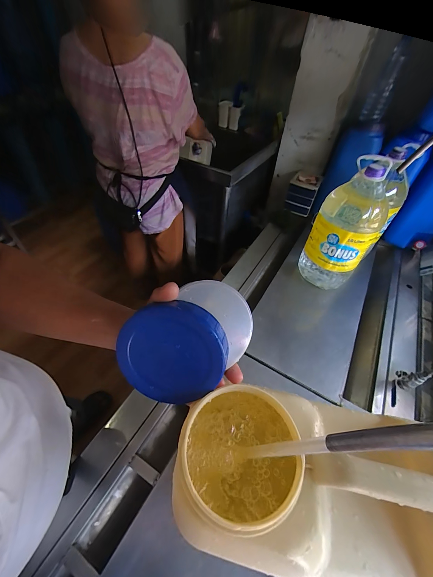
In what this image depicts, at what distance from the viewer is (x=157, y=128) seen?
88.8 centimetres

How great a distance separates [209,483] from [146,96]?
108.4 centimetres

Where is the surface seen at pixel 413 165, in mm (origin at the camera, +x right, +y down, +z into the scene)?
(817, -510, 1009)

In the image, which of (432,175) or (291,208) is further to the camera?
(291,208)

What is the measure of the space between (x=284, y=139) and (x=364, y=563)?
157.2 cm

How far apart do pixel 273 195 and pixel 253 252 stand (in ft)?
2.302

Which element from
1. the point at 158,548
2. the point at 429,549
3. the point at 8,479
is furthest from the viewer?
the point at 158,548

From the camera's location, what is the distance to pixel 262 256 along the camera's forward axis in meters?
1.092

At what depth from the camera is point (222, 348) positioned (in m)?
0.252

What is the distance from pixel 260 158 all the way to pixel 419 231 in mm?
838

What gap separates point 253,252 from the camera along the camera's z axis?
3.563ft

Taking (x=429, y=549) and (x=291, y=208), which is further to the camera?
(x=291, y=208)

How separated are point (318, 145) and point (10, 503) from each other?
165.9cm

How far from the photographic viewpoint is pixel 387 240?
1.227m

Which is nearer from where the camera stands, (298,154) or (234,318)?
(234,318)

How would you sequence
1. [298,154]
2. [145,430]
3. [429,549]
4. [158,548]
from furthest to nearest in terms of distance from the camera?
[298,154] > [145,430] > [158,548] > [429,549]

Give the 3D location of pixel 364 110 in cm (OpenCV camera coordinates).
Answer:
(63.6, -76.3, 104.7)

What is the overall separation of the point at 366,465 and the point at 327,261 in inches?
28.62

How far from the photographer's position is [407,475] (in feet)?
0.727

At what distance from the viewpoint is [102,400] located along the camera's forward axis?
1156 mm

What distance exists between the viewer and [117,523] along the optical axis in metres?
0.534

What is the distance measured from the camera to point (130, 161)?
3.059 feet

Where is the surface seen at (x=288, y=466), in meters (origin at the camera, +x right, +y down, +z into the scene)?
(0.074, 0.182, 0.249)
